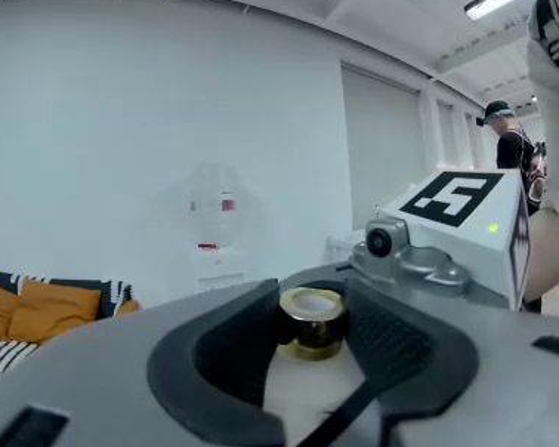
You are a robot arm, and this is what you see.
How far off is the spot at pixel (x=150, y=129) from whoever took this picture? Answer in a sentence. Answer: Along the camera's viewing axis, the spot at pixel (x=150, y=129) is 1.30 m out.
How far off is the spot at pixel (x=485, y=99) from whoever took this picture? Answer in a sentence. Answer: Along the camera's viewing axis, the spot at pixel (x=485, y=99) is 2.76 m out.
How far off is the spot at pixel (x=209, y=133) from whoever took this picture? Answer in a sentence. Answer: Along the camera's viewing axis, the spot at pixel (x=209, y=133) is 1.45 m out.
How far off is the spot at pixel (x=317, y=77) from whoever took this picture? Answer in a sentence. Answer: Along the camera's viewing axis, the spot at pixel (x=317, y=77) is 1.70 m out.
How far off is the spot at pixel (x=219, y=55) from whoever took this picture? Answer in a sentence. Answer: Along the camera's viewing axis, the spot at pixel (x=219, y=55) is 1.39 m out.
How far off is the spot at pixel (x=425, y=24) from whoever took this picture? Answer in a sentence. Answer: Along the camera's viewing axis, the spot at pixel (x=425, y=24) is 1.49 m out.
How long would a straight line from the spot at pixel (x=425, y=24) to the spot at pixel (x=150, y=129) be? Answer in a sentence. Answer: The segment joining the spot at pixel (x=425, y=24) and the spot at pixel (x=150, y=129) has a length of 2.90 m.
